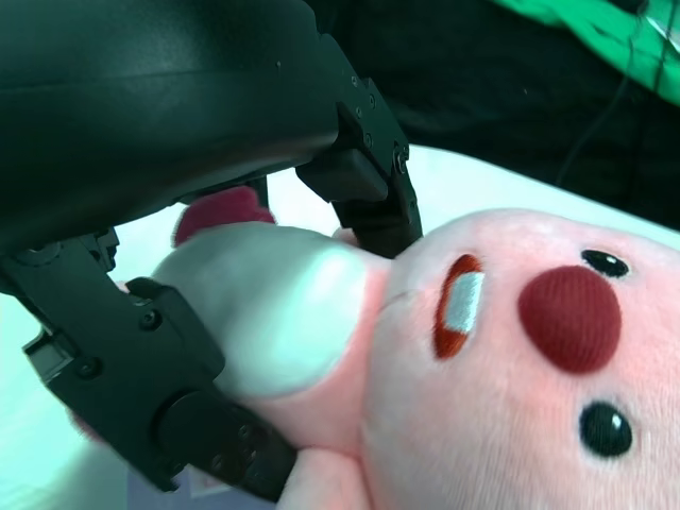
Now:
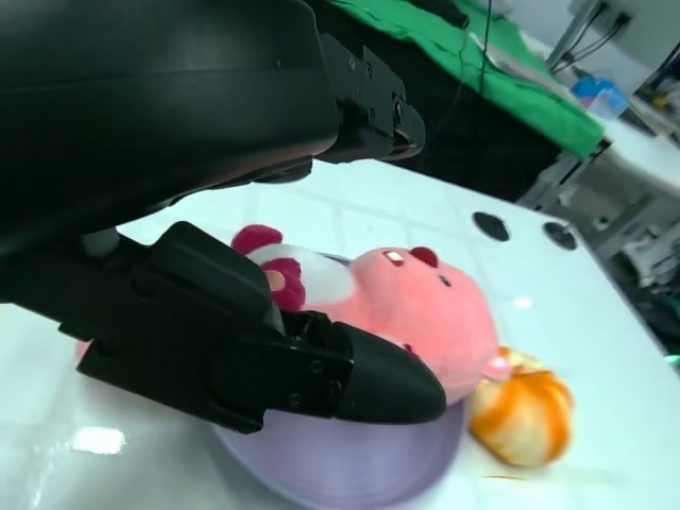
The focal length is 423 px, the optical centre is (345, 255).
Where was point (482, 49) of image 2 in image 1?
[664, 35]
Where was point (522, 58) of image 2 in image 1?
out of view
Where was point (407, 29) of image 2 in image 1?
[557, 10]
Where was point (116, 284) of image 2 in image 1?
on the gripper
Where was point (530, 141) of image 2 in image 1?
out of view
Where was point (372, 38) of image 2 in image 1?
[509, 23]
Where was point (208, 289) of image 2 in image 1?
on the gripper
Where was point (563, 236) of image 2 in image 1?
out of view
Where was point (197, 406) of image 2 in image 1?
on the gripper
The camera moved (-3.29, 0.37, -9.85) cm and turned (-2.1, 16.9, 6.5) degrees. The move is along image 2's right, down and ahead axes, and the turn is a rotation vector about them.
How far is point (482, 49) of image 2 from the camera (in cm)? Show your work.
Same point in image 1: (664, 35)
Lens distortion: small
Without the rotation = (664, 35) rotated by (2.1, -16.9, -6.5) degrees = (481, 25)
Parallax in y = 25 - 49 = -24 px
Pixels from centre = 25 - 255 = -230 px
Depth = (focal length * move down - pixels from centre * move ahead) / parallax = (423 * 0.37 - (-230) * (-9.85)) / (-24) = (156.51 - 2265.5) / (-24) = -2108.99 / (-24) = 87.9 cm
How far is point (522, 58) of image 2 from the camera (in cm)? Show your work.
Same point in image 1: out of view, so can't triangulate
Depth ≈ 101.3 cm
